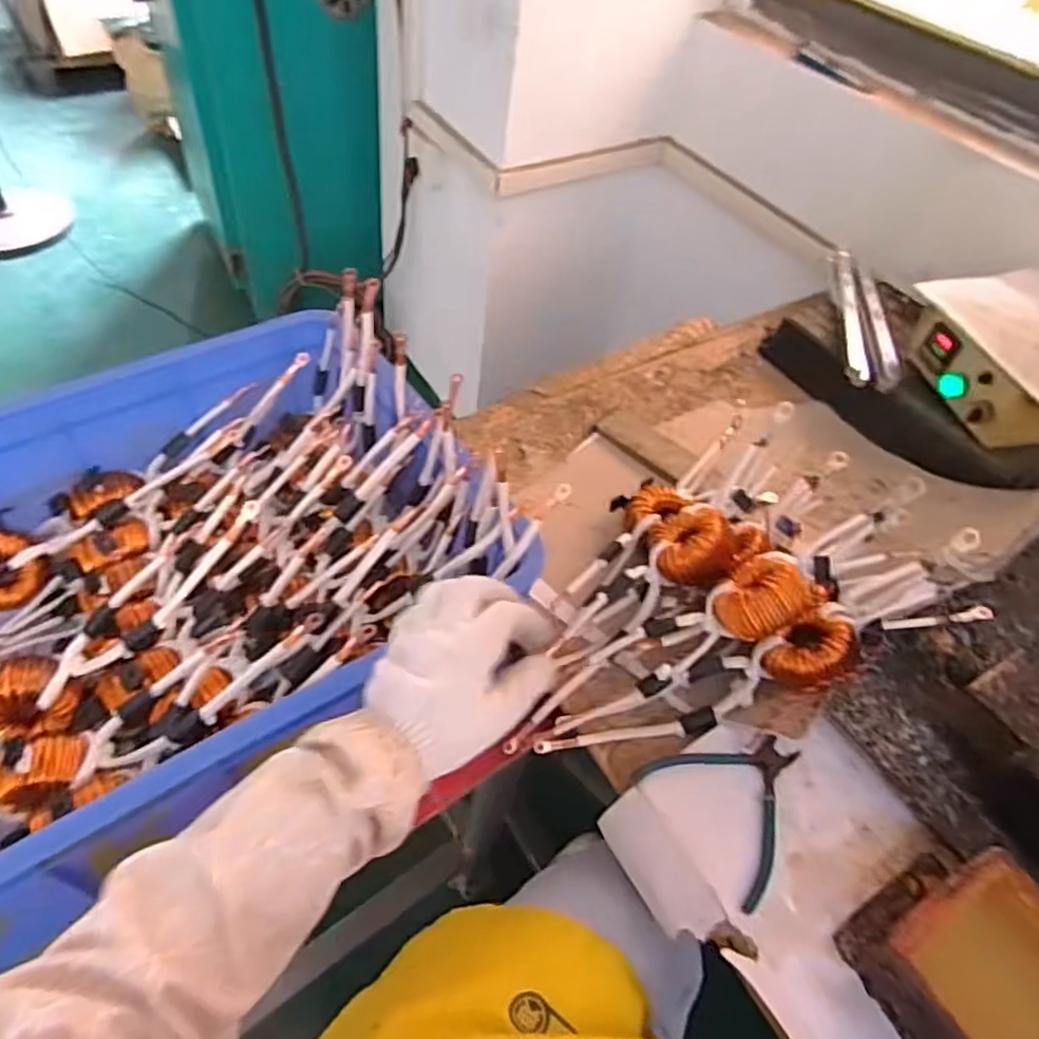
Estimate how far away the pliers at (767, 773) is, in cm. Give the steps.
Edges: (636, 772), (755, 912)
Real size parallel to the image plane ≈ 15.6 cm
Apparent size = √((755 - 636)² + (912 - 772)²) = 184 px
Focal length ≈ 700 px
Distance from the camera = focal length · real size / apparent size = 700 · 15.6 / 184 = 59.3 cm
